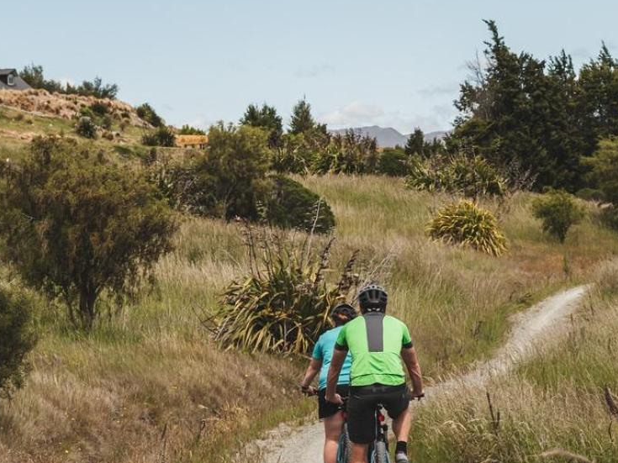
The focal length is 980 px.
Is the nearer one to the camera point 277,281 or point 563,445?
point 563,445

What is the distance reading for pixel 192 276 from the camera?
1900 centimetres

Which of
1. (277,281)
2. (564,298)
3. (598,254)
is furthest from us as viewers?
(598,254)

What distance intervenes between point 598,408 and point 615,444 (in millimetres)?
1178

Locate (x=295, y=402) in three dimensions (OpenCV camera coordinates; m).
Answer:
(-0.20, 2.55, 14.67)

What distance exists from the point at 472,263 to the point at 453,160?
13935 mm

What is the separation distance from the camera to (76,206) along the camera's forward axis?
14.2 meters

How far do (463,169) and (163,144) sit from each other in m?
21.6

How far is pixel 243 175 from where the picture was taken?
27.3 metres

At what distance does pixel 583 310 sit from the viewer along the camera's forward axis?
65.4 feet

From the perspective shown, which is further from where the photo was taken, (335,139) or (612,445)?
(335,139)

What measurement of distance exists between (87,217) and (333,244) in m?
10.4

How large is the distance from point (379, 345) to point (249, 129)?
797 inches

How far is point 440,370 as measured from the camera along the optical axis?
16370 mm

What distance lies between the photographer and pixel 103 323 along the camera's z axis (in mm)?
14837

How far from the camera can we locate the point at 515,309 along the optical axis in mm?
22599

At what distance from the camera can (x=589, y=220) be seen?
3622 cm

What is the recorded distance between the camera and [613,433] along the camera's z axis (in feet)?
26.6

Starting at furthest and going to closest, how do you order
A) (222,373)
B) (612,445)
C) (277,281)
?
(277,281), (222,373), (612,445)

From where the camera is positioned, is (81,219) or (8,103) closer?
(81,219)

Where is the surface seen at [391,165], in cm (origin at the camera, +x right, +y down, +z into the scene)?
(382, -303, 4508)

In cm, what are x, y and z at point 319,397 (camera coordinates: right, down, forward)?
(10, 155, 921)

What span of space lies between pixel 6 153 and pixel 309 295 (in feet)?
62.5
